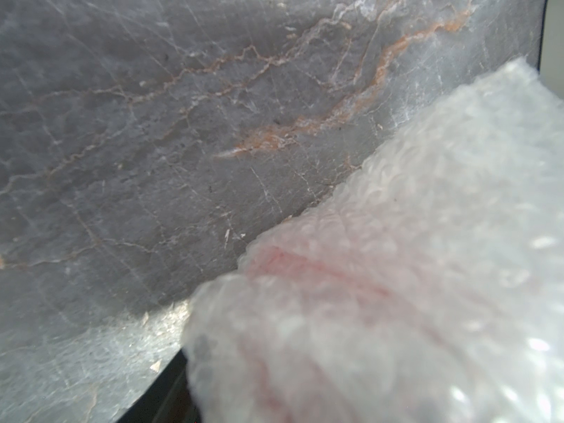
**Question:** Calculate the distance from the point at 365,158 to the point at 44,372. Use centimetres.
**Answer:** From the point at 365,158 to the point at 44,372 it is 17.3 centimetres.

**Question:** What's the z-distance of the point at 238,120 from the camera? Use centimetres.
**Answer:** Looking through the camera, the point at 238,120 is about 10.4 centimetres away.

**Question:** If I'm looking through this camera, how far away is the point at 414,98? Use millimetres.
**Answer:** The camera is separated from the point at 414,98 by 141 millimetres.

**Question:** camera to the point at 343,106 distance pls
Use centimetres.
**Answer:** Along the camera's viewing axis, the point at 343,106 is 12.3 centimetres out.

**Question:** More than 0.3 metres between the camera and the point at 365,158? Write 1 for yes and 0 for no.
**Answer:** 0

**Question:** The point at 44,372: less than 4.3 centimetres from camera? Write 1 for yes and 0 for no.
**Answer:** 0

